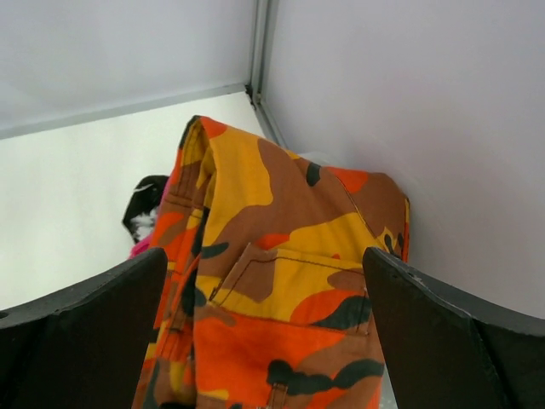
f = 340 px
the cloth at (264,230) depth (from camera): 0.259m
